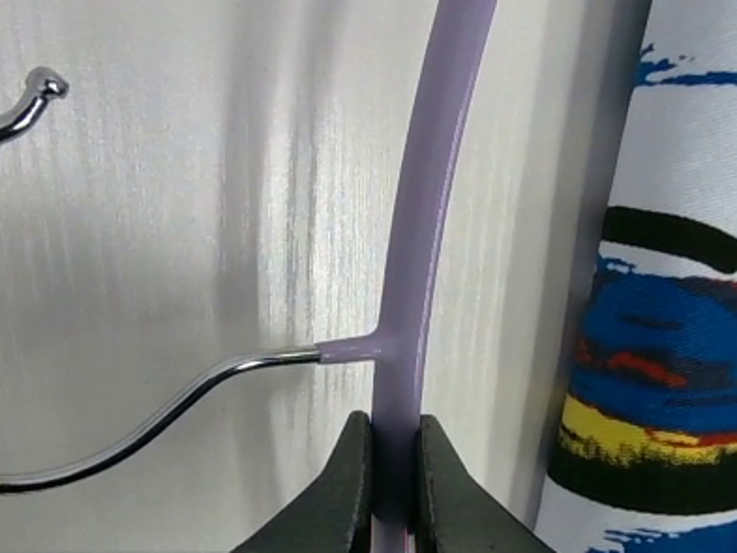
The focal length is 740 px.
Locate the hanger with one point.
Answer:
[441,154]

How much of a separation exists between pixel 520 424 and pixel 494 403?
1.3 cm

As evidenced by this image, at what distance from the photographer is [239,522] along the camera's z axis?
0.523 feet

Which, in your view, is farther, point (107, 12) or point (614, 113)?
point (614, 113)

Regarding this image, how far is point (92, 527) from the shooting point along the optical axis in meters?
0.144

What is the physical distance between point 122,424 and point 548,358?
0.112 meters

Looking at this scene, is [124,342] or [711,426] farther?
[711,426]

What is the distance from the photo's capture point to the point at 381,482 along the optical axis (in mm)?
127

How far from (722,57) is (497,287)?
73 millimetres

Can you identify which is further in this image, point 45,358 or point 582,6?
point 582,6

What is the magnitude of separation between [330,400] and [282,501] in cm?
2.5

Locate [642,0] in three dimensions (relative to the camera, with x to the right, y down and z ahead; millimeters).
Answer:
(71, -71, 193)

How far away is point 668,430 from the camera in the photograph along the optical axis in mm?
173

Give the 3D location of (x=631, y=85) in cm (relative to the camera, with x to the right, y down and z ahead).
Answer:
(6.9, -5.0, 19.5)

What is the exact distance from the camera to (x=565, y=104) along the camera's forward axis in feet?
0.609

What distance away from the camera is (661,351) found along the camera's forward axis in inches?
6.81

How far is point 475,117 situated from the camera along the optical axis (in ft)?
0.566

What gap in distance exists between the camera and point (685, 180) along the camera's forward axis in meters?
0.168
